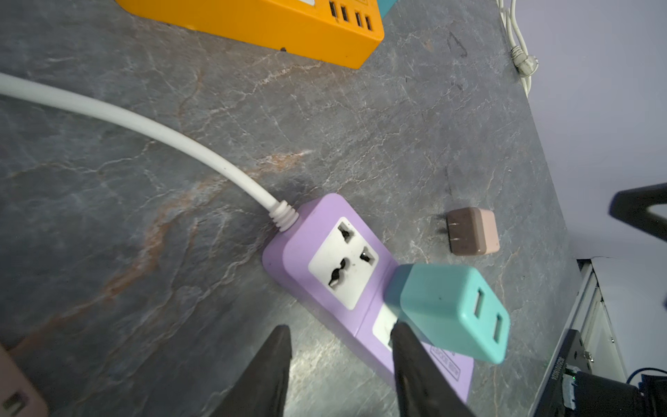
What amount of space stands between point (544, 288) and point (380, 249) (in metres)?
0.34

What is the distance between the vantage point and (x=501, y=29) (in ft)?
1.45

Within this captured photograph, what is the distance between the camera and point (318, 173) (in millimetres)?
161

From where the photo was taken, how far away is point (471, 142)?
0.29 m

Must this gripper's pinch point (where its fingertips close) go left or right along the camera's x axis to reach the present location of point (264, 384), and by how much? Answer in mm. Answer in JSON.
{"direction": "left", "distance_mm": 19}

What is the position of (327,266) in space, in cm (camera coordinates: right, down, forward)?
(-0.5, 2.9, 11.8)

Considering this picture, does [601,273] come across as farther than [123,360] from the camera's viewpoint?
Yes

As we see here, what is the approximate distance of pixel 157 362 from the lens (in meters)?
0.10

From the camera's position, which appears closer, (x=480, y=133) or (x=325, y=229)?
(x=325, y=229)

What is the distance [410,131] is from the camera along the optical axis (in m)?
0.23

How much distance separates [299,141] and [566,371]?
428 mm

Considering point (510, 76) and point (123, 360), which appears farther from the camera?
point (510, 76)

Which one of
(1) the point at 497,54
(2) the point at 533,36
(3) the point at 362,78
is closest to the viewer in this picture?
(3) the point at 362,78

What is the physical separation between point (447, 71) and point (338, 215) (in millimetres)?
265

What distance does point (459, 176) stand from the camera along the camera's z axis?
261 mm

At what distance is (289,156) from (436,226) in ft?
0.50

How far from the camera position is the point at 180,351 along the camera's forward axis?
10.5 cm

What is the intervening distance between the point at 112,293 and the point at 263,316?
0.211 ft

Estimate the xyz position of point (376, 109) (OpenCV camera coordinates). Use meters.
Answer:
(0.033, -0.077, 0.205)

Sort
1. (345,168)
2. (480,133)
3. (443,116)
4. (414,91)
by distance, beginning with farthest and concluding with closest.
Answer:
(480,133), (443,116), (414,91), (345,168)

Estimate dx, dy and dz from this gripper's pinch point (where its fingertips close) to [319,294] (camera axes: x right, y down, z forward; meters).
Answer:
(-0.008, -0.011, 0.018)

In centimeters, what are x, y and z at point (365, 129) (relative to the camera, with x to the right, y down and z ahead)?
(2.2, -5.7, 19.3)

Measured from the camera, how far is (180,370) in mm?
104

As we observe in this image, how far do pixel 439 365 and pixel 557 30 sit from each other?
593 millimetres

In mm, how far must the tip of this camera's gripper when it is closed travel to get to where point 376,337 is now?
41

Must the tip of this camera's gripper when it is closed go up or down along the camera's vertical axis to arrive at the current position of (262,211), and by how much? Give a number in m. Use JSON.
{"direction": "up", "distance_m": 0.047}

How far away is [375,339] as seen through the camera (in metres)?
0.12
